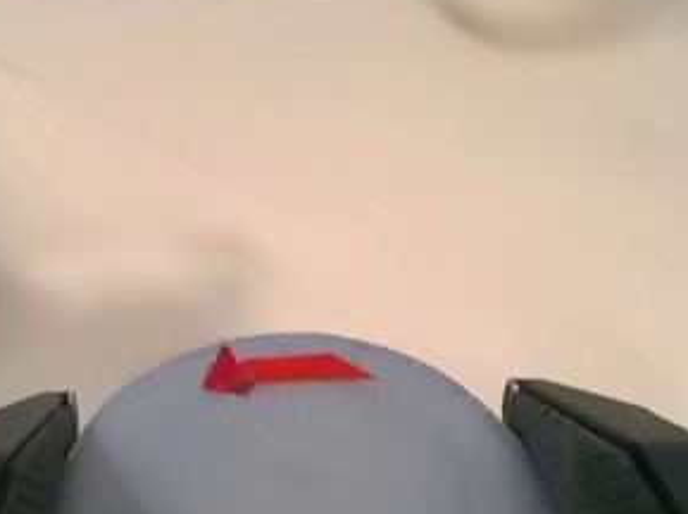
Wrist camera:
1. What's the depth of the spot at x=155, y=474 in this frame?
0.086 metres
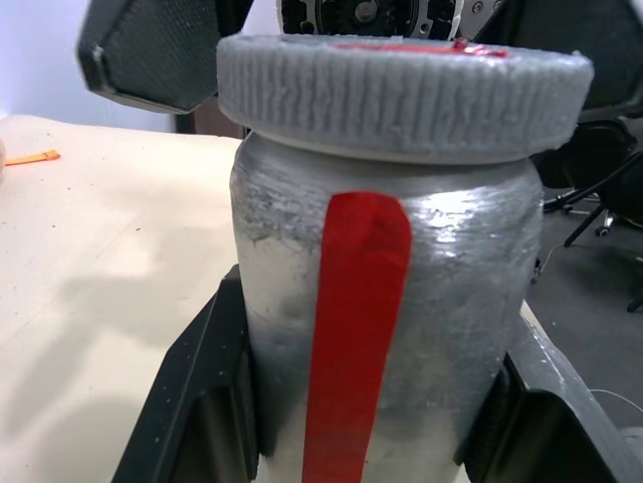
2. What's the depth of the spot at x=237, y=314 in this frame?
0.067 metres
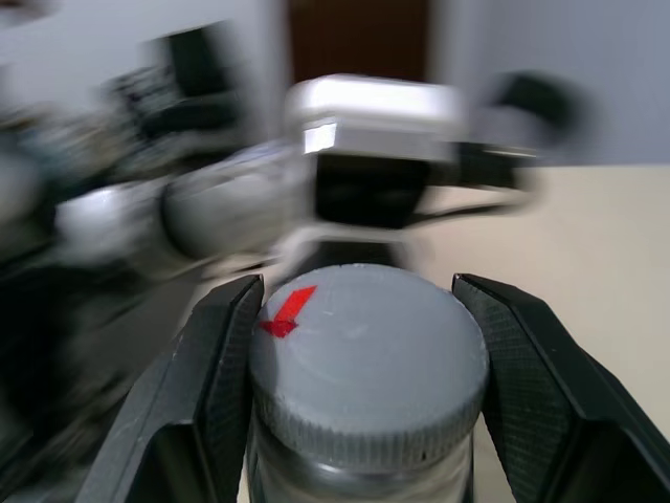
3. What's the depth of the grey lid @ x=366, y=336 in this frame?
0.078 metres
